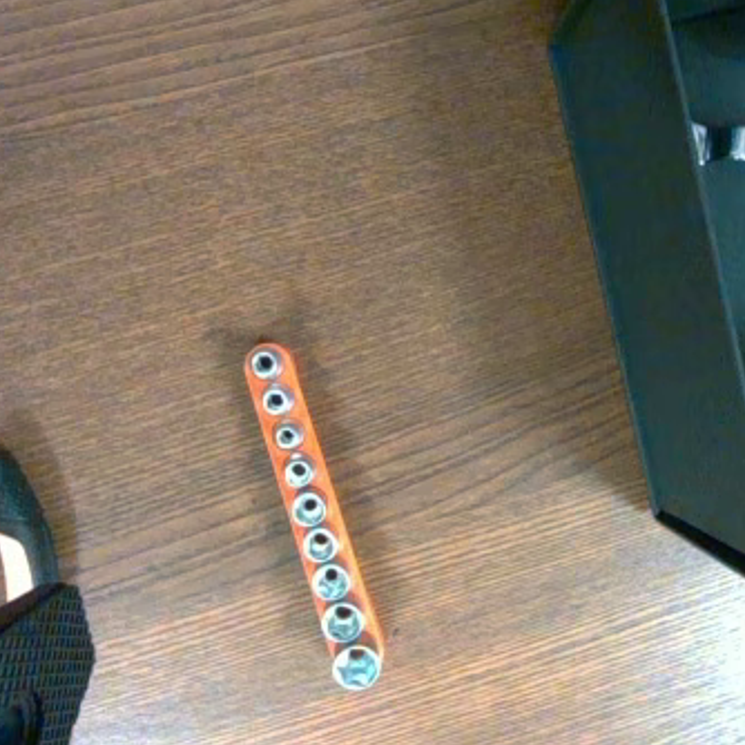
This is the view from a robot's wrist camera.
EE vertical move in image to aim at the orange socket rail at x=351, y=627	down
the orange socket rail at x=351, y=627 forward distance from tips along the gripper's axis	10.7 cm
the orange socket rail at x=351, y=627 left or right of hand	left
